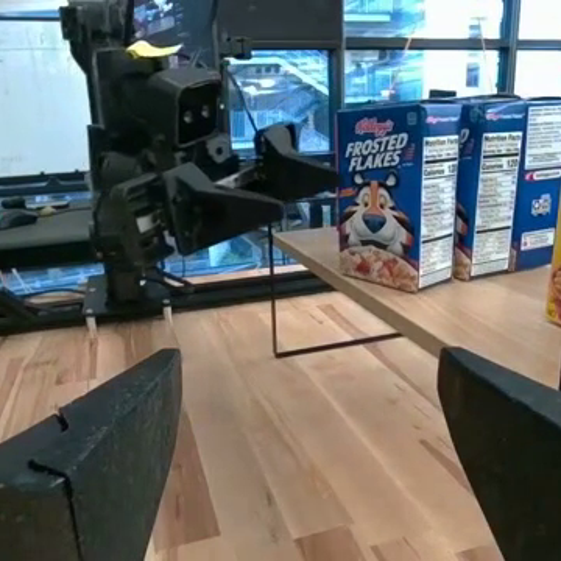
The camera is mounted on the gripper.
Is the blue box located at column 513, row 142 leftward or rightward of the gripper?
right
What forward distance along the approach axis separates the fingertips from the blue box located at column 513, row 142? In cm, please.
25.3
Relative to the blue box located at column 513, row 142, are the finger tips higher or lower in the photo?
lower
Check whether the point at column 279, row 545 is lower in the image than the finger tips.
yes
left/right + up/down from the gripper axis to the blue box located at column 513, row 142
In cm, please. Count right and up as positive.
[15.4, 2.4]
